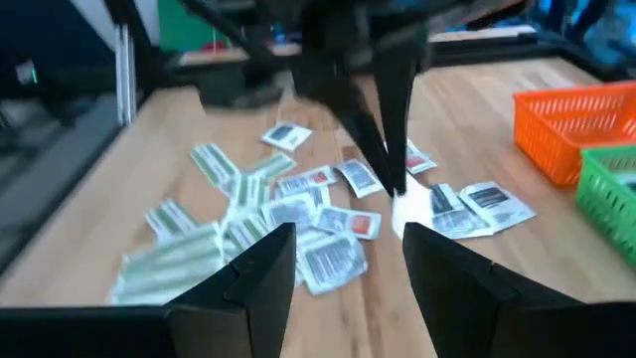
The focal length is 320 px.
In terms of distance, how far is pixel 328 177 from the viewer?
0.360m

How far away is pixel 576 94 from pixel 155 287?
479mm

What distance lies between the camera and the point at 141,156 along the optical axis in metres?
0.420

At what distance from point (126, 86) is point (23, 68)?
251 mm

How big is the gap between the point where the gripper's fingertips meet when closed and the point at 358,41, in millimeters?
100

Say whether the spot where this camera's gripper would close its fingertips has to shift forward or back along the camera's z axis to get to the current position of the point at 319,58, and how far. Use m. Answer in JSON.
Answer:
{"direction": "forward", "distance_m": 0.057}

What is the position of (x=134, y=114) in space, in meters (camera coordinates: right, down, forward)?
(-0.300, -0.101, 0.508)

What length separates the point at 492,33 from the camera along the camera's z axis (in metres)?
0.656

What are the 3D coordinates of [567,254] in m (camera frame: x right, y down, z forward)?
(0.204, 0.063, 0.265)

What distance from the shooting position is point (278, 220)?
0.311m

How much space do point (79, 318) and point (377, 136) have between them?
0.514 feet

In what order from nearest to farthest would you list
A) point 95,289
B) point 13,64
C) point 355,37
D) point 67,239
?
1. point 355,37
2. point 95,289
3. point 67,239
4. point 13,64

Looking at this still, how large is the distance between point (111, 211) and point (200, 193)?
0.309 ft

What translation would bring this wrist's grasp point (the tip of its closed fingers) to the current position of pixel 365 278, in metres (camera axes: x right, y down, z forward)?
(0.024, 0.063, 0.153)

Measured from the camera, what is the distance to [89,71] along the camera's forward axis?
61.5 centimetres

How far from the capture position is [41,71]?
607mm

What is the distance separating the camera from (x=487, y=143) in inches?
15.34

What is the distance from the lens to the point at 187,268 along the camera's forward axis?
0.275 metres

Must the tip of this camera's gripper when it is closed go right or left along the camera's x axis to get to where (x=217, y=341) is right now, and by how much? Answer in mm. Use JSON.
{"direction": "left", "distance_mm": 26}

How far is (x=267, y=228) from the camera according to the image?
30.5 centimetres

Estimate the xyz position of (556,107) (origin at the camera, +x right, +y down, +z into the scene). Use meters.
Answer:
(0.271, -0.082, 0.370)

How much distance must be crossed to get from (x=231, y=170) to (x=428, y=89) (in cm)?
33.1

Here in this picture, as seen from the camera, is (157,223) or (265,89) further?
(157,223)

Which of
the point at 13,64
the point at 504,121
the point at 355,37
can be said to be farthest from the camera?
the point at 13,64

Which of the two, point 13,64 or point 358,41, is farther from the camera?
point 13,64

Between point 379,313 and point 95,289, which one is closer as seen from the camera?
point 379,313

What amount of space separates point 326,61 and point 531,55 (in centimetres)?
56.9
